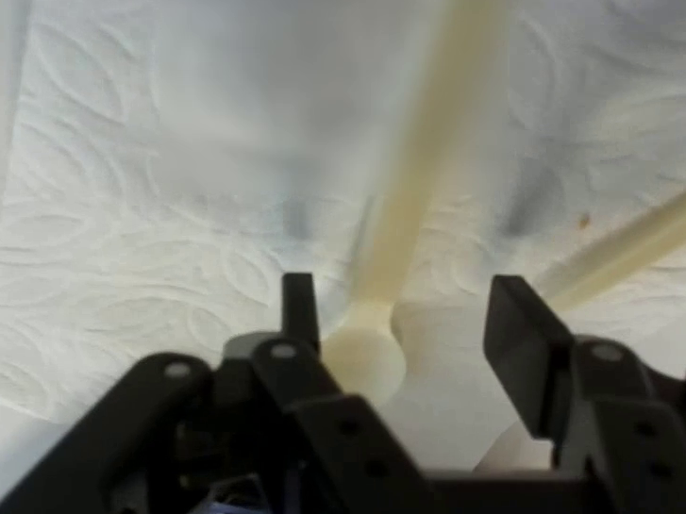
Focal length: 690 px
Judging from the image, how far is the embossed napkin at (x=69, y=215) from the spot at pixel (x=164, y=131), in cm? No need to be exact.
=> The distance separating the embossed napkin at (x=69, y=215) and the spot at pixel (x=164, y=131) is roughly 4 cm.
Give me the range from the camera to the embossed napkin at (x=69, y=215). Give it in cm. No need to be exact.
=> Along the camera's viewing axis, the embossed napkin at (x=69, y=215) is 15 cm out.
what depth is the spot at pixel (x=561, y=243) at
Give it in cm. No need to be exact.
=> The spot at pixel (x=561, y=243) sits 17 cm from the camera.
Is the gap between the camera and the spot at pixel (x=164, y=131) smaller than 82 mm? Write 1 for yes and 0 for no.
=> 0
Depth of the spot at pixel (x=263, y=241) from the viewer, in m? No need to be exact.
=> The spot at pixel (x=263, y=241) lies at roughly 0.16 m from the camera.
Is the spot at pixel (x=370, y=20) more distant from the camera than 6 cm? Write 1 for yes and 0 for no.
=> 1
